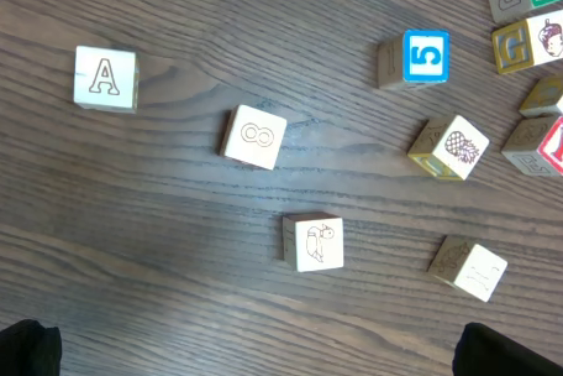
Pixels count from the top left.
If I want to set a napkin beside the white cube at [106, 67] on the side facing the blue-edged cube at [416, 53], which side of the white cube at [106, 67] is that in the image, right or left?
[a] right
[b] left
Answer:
[a]
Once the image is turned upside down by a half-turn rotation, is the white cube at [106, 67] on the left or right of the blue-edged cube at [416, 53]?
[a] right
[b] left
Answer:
[a]
